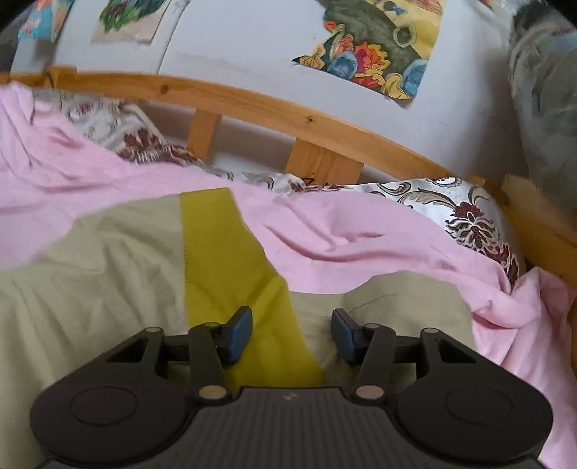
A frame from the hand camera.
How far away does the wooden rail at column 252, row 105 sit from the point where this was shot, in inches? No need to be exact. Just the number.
15

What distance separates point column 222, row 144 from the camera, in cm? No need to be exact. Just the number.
44

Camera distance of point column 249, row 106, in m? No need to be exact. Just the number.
0.39

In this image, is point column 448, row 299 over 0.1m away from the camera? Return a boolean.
True

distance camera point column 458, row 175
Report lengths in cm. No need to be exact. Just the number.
44

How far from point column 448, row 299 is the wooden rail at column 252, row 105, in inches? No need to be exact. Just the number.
16

